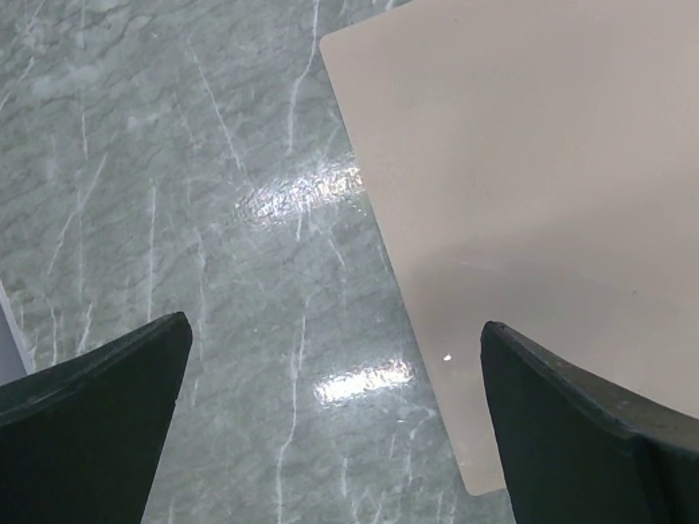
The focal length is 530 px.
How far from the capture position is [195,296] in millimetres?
350

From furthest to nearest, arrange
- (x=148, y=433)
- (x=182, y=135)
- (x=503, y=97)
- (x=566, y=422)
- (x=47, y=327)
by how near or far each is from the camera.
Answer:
(x=47, y=327), (x=182, y=135), (x=503, y=97), (x=148, y=433), (x=566, y=422)

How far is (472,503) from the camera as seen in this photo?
33.9 centimetres

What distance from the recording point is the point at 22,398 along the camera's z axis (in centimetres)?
8.5

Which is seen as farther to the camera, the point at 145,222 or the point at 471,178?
the point at 145,222

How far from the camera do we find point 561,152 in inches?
12.27

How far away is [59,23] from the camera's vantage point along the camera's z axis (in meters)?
0.346

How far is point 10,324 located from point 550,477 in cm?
39.1

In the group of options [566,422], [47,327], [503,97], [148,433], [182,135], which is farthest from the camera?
[47,327]

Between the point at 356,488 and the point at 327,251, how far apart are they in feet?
0.522

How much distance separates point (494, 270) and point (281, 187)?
0.469 feet

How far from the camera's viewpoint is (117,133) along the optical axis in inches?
13.68

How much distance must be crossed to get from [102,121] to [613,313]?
348 millimetres

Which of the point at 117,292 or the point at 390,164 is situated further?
the point at 117,292

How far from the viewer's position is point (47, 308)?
0.365 m

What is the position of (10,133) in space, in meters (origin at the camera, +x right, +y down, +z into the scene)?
(-0.231, -0.088, 0.358)

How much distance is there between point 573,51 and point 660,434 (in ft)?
0.954

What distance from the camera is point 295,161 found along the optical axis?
13.14 inches

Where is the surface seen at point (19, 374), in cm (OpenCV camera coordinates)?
(-23.7, 8.0, 37.4)

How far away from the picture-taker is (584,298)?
0.317 meters

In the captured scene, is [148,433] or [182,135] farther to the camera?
[182,135]

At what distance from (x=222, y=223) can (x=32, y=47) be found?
0.175 m

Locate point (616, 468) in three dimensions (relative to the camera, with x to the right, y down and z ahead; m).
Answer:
(0.037, 0.029, 0.072)
